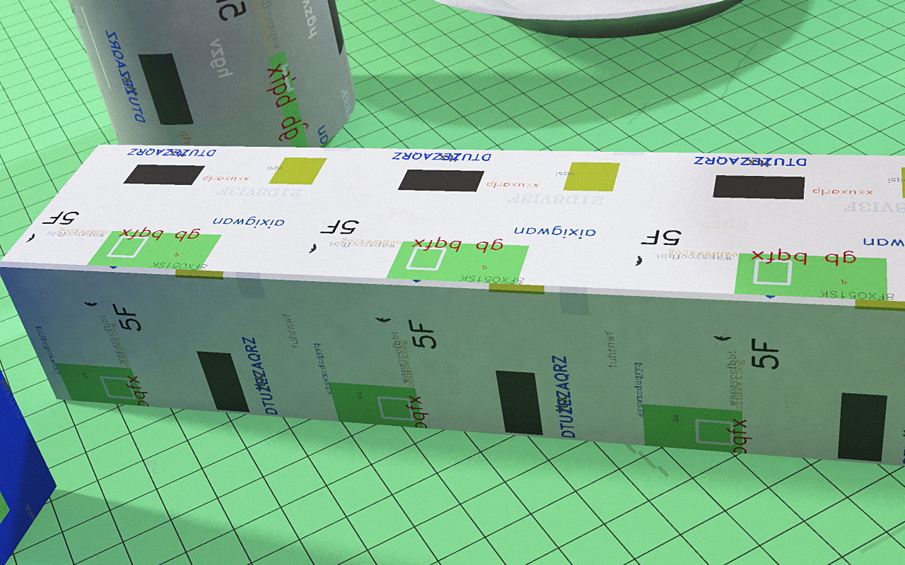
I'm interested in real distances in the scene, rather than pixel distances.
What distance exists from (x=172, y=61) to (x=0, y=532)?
125 mm

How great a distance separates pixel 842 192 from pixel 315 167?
10.7cm

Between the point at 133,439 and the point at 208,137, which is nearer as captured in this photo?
the point at 133,439

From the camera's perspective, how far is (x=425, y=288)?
230 millimetres

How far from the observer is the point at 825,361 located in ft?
0.713

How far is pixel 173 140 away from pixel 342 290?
10.9cm

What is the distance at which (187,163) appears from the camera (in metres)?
0.275

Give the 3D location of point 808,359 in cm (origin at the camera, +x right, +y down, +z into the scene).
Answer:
(6.2, 1.3, 21.8)

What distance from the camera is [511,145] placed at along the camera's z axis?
1.100 feet

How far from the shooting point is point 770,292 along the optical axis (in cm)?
21.3

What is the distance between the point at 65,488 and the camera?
0.256m

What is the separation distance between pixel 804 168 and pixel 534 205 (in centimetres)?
5.2

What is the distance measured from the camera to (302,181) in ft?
0.861

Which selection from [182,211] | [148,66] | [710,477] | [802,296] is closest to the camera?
[802,296]

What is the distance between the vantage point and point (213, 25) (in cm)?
30.4

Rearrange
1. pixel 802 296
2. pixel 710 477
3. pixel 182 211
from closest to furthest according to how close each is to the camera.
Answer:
pixel 802 296 → pixel 710 477 → pixel 182 211

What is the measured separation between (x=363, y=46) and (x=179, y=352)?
0.542 feet

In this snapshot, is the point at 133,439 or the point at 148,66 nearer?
the point at 133,439

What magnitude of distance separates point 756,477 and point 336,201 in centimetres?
9.8

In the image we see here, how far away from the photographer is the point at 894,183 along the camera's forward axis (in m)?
0.233

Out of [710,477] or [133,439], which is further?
[133,439]

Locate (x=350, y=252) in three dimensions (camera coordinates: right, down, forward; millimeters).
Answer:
(-19, -6, 240)

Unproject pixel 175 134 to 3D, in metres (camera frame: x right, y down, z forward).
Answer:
(-0.071, -0.038, 0.323)
